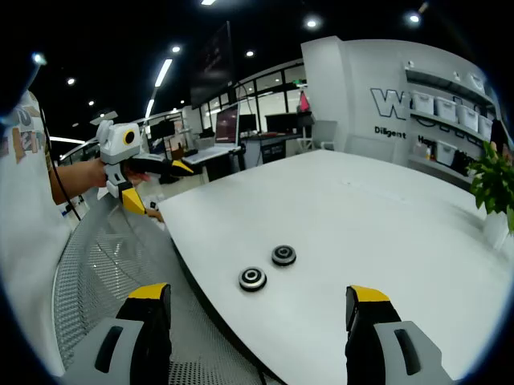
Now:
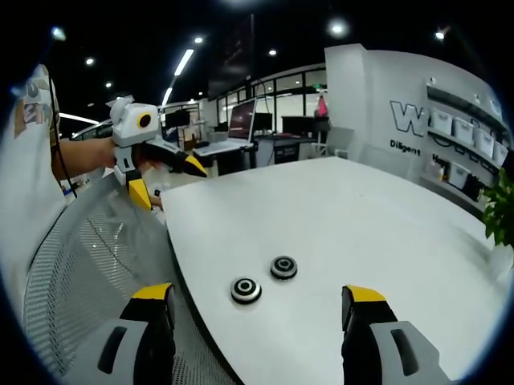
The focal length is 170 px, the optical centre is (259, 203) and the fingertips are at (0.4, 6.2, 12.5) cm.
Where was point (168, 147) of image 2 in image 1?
[155, 158]
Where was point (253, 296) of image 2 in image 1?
[259, 283]
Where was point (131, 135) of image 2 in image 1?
[118, 153]
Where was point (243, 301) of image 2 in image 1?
[251, 289]
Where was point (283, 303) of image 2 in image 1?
[286, 288]
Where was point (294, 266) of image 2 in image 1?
[293, 253]
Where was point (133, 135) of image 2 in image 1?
[120, 152]
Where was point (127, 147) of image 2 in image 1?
[116, 164]
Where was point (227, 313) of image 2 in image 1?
[238, 301]
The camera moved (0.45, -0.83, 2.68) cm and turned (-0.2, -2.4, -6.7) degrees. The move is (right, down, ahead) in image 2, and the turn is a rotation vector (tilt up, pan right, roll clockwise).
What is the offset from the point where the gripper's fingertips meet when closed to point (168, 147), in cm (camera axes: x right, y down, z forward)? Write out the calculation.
Match in image 1: (155, 158)
Lens distortion: too large to triangulate
Estimated depth ≈ 23.8 cm
Right of the camera ≈ -14.8 cm
Down from the camera ≈ -9.2 cm
From the fingertips = (right, down, depth) − fingertips = (-14.8, -9.2, 23.8) − (0.4, 6.2, 12.5) = (-15.2, -15.4, 11.3) cm
Would closing now pinch that exact spot? no
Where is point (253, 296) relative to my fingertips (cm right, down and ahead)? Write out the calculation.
Match in image 1: (259, 283)
Lens distortion: too large to triangulate
Estimated depth ≈ 20.5 cm
Right of the camera ≈ -0.7 cm
Down from the camera ≈ 12.5 cm
From the fingertips = (right, down, depth) − fingertips = (-0.7, 12.5, 20.5) − (0.4, 6.2, 12.5) = (-1.1, 6.3, 8.0) cm
Would closing now pinch that exact spot? no
